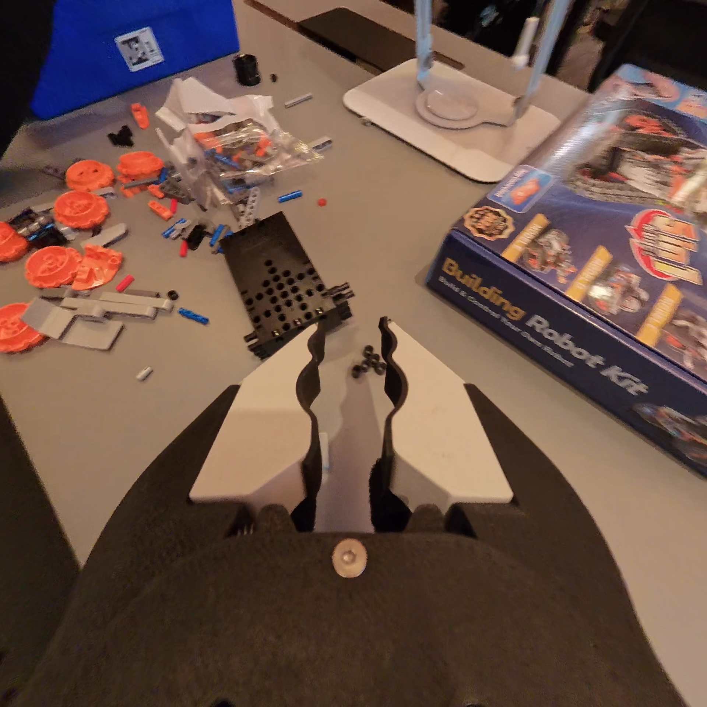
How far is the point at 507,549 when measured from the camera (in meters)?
0.054

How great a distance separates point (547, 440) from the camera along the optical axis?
0.197 metres

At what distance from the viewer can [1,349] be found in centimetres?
20.7

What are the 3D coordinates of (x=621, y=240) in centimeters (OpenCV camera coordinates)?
(17.3, -7.3, 19.2)

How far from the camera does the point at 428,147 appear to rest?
12.73 inches

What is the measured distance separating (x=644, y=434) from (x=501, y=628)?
0.759ft

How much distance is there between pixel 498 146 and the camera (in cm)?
32.6

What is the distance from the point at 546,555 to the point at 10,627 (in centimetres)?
22.8

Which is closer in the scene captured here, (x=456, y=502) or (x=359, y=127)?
(x=456, y=502)

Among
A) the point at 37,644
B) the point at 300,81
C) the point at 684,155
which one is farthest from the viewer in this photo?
the point at 300,81

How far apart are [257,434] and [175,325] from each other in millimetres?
194

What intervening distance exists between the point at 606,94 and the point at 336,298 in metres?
0.319

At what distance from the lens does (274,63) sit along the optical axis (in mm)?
401

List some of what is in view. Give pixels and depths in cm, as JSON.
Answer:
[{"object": "black perforated plate", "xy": [283, 283], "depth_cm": 21.0}, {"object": "kit box", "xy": [573, 291], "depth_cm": 17.6}, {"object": "grey table", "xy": [382, 214], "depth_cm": 28.4}, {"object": "blue bin", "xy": [134, 49], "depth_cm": 34.2}]

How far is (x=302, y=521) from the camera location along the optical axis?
174 mm

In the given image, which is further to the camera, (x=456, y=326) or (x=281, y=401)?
(x=456, y=326)

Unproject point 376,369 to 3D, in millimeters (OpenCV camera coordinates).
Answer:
(16, 11, 213)

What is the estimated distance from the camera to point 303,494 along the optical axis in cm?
7.5
